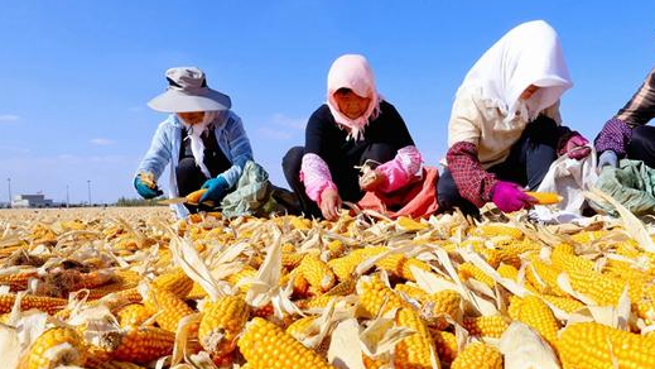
- How wide is the woman wearing wide-brimmed hat seen at x=193, y=143 from the gripper's point of view in metres?
= 0.53
- how far away is the woman wearing wide-brimmed hat seen at x=193, y=143 from the wide-brimmed straw hat seen at x=188, y=92
(in metres)
= 0.26
- Length of the wide-brimmed straw hat seen at x=188, y=92 (longest side) in metres?
= 0.42
- For this image, determine the depth of the wide-brimmed straw hat seen at x=188, y=92. (in metres)
= 2.99
